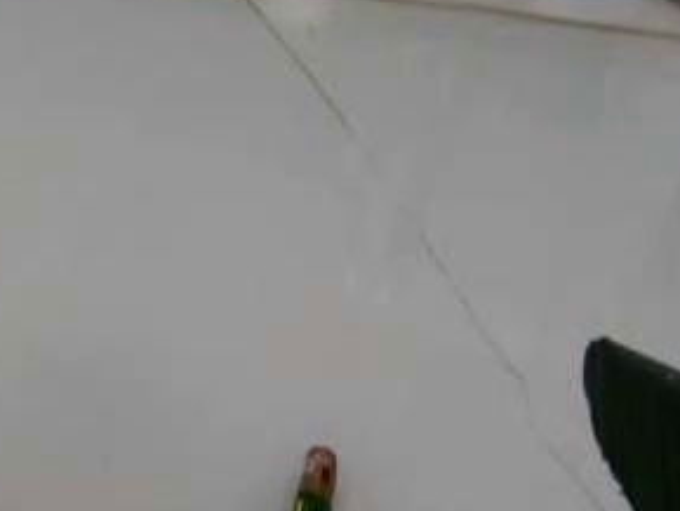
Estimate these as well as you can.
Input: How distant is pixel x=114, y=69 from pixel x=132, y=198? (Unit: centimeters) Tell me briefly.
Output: Straight line: 7 cm.
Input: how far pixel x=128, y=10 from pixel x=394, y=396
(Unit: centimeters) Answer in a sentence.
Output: I'd say 22 cm.
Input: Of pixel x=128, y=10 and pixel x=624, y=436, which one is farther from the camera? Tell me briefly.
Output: Pixel x=128, y=10.
